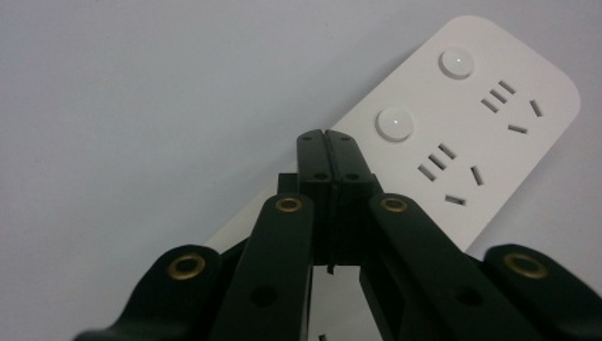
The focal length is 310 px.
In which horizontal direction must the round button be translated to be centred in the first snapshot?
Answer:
Left
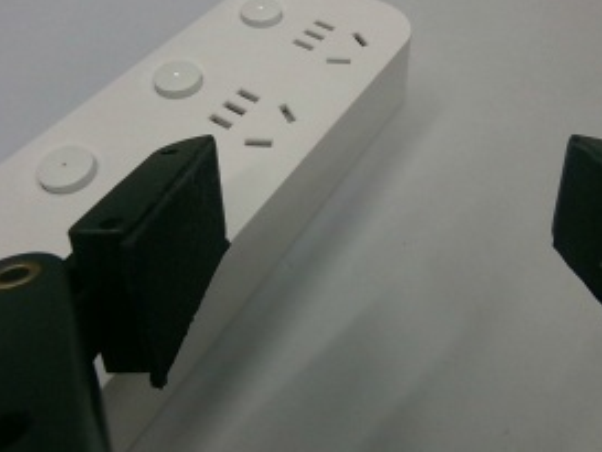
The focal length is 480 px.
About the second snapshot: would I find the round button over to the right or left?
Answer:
Left
